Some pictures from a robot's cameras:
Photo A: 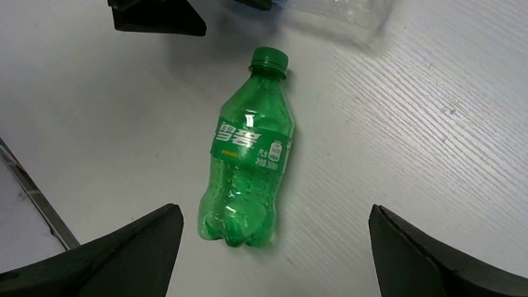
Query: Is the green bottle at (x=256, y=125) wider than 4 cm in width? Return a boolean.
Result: True
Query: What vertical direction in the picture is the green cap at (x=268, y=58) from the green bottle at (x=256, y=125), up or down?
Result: Up
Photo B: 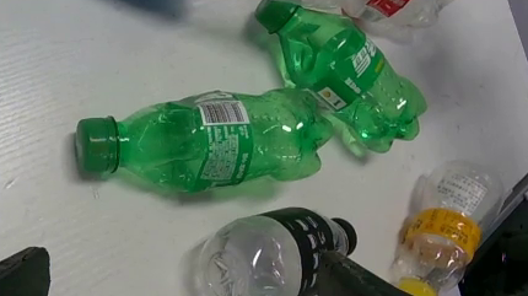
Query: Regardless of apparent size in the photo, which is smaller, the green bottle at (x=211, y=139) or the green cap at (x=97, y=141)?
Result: The green cap
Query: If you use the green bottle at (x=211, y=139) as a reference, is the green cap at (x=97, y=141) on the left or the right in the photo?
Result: Left
